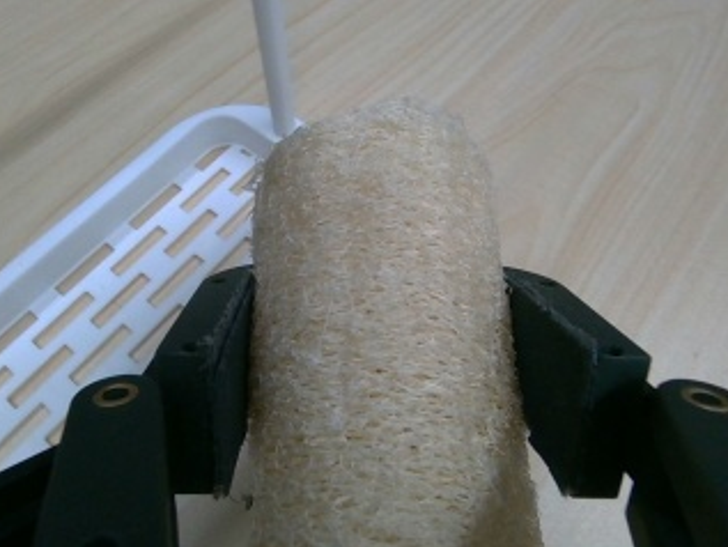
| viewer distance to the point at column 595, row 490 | 7cm |
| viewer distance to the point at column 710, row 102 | 21cm |
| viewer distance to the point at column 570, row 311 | 8cm |
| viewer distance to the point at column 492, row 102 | 20cm |
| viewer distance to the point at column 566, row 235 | 18cm |
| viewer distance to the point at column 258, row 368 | 7cm |
